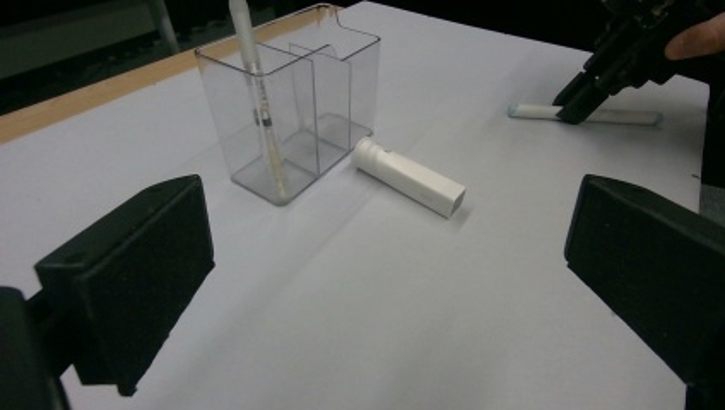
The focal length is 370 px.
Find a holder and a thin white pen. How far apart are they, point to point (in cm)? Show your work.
Holder: pixel (315, 82), depth: about 24.1 cm
Thin white pen: pixel (532, 111), depth: about 36.5 cm
Offset across the image: about 19.9 cm
Depth offset = 36.5 - 24.1 = 12.4 cm
Straight-line distance = sqrt(offset across the image^2 + depth offset^2) = sqrt(19.9^2 + 12.4^2) = 23.4 cm
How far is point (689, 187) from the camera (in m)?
0.299
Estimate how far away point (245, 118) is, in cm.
23.3
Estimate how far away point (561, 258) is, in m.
0.243
